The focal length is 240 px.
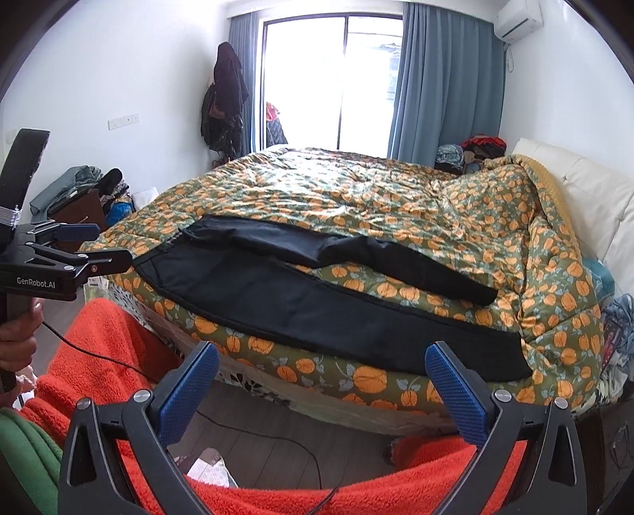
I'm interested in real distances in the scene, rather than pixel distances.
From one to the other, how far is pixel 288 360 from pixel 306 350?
36mm

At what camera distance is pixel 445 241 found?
0.718m

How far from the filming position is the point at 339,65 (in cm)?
206.2

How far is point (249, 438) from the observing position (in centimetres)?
63.7

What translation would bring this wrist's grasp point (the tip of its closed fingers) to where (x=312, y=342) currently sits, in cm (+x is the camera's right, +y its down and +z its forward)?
(-1.5, 8.0, 26.8)

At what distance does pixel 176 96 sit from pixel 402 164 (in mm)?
2234

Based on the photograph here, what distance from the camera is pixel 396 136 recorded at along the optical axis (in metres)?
2.078

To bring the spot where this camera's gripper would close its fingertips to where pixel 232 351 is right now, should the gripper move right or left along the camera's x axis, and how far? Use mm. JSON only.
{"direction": "left", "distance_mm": 164}

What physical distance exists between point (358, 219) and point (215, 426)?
84.5 centimetres

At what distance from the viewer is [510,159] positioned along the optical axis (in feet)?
3.062

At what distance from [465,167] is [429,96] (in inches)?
31.36

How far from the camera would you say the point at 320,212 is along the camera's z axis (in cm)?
80.2

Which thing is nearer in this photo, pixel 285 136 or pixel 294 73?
pixel 294 73

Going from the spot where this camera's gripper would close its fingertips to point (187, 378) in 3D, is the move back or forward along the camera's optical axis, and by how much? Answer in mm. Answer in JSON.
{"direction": "back", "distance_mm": 45}

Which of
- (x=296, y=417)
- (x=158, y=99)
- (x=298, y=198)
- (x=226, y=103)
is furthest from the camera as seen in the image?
(x=226, y=103)

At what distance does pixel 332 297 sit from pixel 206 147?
8.948 ft

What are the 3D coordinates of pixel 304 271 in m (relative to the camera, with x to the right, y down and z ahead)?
(-0.037, -0.003, 0.537)

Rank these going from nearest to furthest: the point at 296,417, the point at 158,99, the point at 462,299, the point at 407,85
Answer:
the point at 462,299 < the point at 296,417 < the point at 158,99 < the point at 407,85

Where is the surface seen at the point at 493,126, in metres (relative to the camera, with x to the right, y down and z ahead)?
(1.787, -1.522, 1.716)

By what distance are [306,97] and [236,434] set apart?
333.1 centimetres

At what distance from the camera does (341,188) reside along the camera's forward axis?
3.446ft

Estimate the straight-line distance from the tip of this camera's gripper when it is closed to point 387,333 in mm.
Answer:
317

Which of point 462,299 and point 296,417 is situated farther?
point 296,417

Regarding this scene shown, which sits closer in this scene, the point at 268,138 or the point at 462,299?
the point at 462,299

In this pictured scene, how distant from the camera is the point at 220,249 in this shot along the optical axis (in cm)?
59.2

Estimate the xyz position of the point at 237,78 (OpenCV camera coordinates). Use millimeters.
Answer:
(-889, -2078, 1881)

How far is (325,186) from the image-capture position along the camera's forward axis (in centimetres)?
104.2
